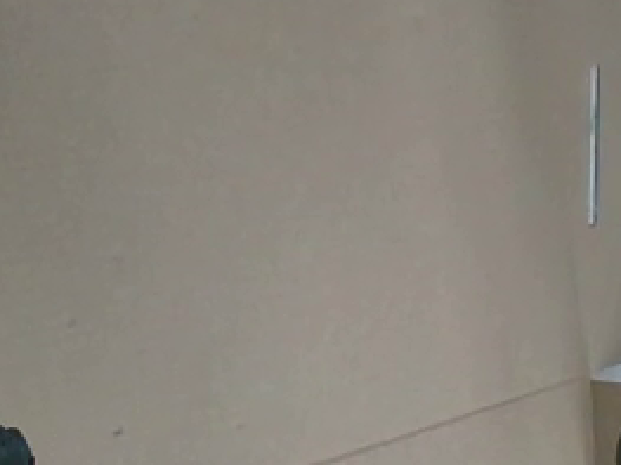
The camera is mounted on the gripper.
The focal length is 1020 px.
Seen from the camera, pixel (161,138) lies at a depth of 28.2 cm.
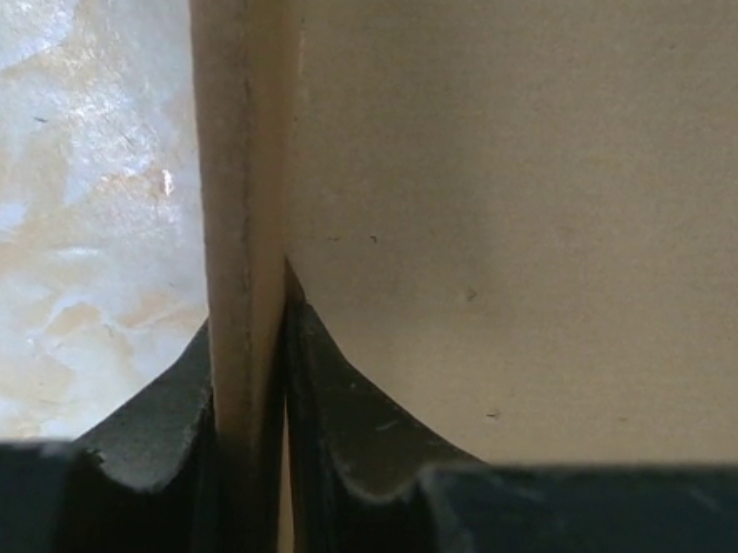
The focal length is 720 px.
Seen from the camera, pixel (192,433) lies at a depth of 8.1 cm.
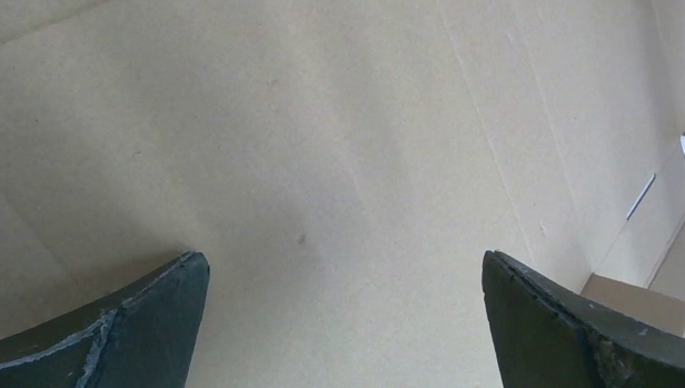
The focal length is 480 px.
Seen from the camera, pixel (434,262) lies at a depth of 22.2 cm.
